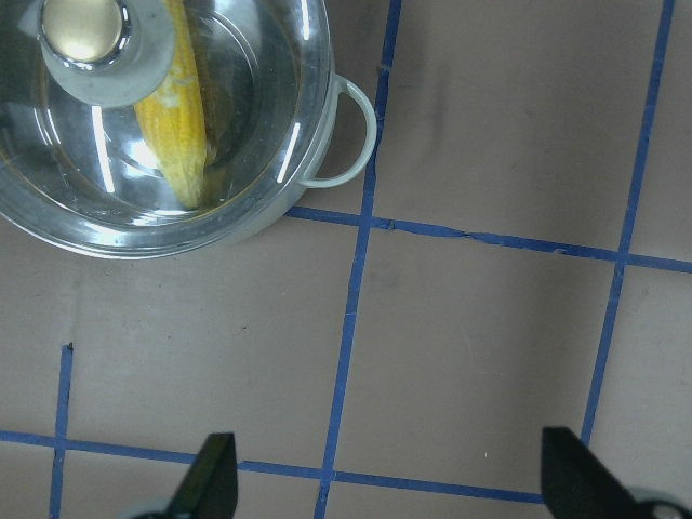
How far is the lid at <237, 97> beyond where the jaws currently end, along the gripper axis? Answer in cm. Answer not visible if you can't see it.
25.0 cm

